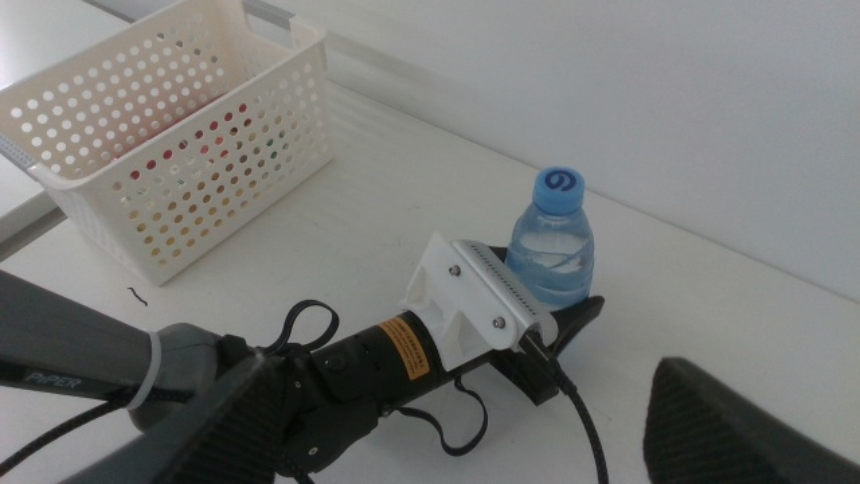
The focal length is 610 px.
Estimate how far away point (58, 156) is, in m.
0.592
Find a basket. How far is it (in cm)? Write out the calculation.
Pixel: (180, 166)
Endpoints: (58, 205), (308, 24)
Size in the image = √((308 - 58)² + (205 - 24)²) = 309 px
Physical size ≈ 26.6 cm
Depth = focal length × physical size / size in the image = 610 × 26.6 / 309 = 52.5 cm
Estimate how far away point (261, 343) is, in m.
0.512
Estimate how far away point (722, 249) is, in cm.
56.1
